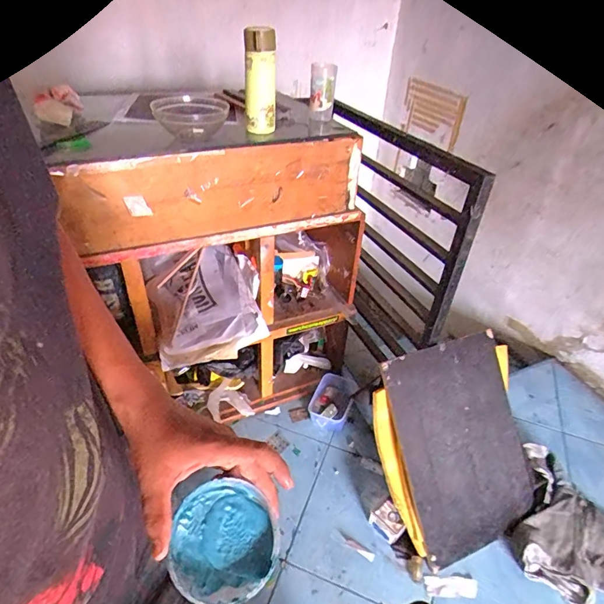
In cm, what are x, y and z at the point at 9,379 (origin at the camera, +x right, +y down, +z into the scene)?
(-16.4, 4.3, 23.2)

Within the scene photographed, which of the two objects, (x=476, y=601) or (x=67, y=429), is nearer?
(x=67, y=429)

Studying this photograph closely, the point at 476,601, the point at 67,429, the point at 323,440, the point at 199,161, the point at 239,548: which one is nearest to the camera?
the point at 67,429

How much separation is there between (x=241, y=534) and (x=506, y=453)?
3.694 feet

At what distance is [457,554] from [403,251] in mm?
867

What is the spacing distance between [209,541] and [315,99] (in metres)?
1.071

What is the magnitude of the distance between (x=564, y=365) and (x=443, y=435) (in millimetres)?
867

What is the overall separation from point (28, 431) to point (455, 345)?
1139 millimetres

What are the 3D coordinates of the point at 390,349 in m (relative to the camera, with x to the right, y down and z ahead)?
(0.305, 0.163, 1.421)

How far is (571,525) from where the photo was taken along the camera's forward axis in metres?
1.200

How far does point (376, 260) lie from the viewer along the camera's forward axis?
1.394m

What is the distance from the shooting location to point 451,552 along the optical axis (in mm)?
1144

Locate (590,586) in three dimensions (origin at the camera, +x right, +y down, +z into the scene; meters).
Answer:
(0.773, 0.761, 1.108)

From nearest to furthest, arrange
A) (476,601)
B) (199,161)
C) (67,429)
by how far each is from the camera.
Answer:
(67,429) → (199,161) → (476,601)

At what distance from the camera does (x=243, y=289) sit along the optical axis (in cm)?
124.3

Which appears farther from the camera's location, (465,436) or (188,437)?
(465,436)

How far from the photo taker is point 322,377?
159.1 centimetres

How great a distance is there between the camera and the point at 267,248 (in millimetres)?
1156

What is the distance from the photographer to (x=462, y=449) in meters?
1.187

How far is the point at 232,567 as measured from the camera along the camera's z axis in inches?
13.17

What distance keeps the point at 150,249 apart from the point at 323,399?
88.1cm

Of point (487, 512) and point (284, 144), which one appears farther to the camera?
point (487, 512)

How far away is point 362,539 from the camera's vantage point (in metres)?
1.202
